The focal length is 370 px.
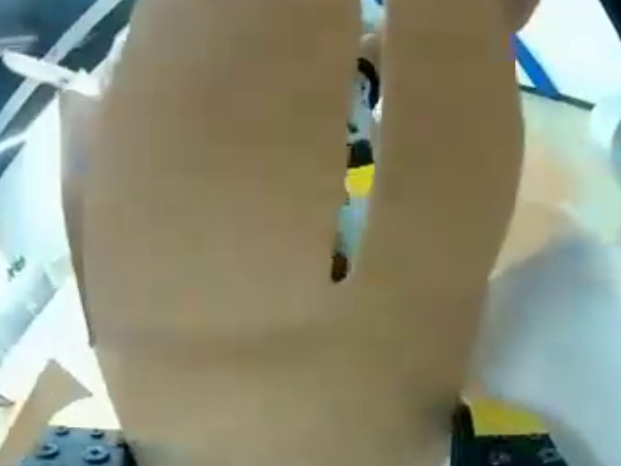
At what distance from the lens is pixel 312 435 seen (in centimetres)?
8.8

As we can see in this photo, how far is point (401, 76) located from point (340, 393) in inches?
2.92

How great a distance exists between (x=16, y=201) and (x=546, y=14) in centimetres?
609.9

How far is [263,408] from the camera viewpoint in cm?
8.2

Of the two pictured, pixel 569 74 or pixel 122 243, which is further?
pixel 569 74

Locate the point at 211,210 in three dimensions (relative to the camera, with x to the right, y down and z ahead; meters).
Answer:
(-0.018, -0.004, 0.068)

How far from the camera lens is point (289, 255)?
0.07 m

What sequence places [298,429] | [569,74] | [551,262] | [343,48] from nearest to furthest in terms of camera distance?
[343,48]
[298,429]
[551,262]
[569,74]

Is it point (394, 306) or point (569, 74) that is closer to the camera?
point (394, 306)

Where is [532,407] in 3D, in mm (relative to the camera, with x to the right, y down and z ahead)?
(88, 68, 115)

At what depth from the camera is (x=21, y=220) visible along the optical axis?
165.59 inches

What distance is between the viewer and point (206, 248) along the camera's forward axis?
70 millimetres

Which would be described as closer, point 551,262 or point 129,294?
point 129,294

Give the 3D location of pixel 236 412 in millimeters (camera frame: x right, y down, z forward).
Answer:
(-17, 43, 81)

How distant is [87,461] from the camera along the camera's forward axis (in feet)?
0.21

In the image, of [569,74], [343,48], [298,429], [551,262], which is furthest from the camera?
[569,74]

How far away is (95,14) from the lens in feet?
9.68

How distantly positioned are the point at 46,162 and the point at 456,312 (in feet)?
18.19

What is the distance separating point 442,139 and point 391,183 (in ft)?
0.05

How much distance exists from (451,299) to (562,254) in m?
0.12

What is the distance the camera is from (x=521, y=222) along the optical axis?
202mm

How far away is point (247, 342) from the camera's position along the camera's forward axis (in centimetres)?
7.7

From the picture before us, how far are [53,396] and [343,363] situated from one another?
0.23 meters
